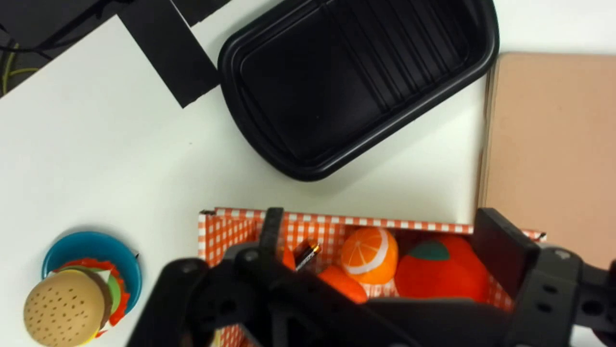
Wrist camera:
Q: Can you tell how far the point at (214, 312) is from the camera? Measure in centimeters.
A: 11.0 cm.
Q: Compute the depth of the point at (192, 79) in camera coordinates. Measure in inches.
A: 13.6 in.
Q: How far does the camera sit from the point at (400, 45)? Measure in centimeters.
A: 34.5 cm.
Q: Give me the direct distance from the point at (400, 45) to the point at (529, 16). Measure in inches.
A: 5.2 in.
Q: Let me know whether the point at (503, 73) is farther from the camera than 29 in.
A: No.
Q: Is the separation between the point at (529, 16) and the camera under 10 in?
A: No.
